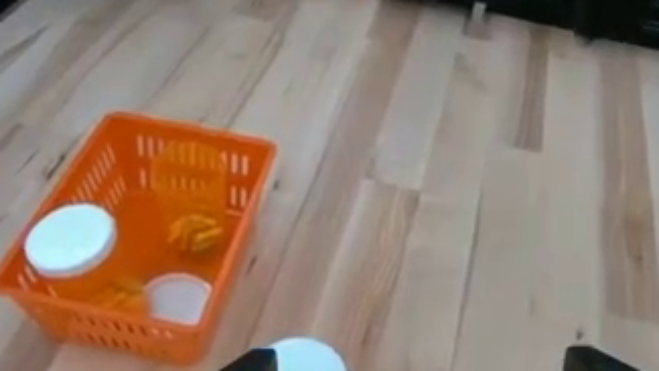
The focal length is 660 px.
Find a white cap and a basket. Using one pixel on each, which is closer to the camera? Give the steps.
White cap: at (71, 236), depth: about 33.2 cm
Basket: at (112, 173), depth: about 42.6 cm
Depths: 33.2 < 42.6
Closer: white cap
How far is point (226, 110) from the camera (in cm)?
52.5
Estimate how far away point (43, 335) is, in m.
0.373
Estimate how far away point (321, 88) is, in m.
0.560
